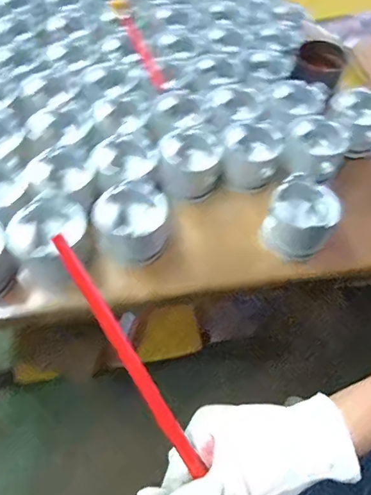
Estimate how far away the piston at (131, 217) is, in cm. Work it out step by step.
Opposite edges: (131, 180), (131, 264)
Real span: about 11.7 cm
Apparent span = 264 - 180 = 84 px
Focal length: about 430 px
Depth = focal length * real span / apparent span = 430 * 11.7 / 84 = 59.9 cm
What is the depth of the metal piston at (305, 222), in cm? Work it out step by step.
Opposite edges: (317, 183), (282, 259)
Real span: about 12.0 cm
Apparent span = sqrt((317 - 282)^2 + (259 - 183)^2) = 84 px
Depth = focal length * real span / apparent span = 430 * 12.0 / 84 = 61.4 cm
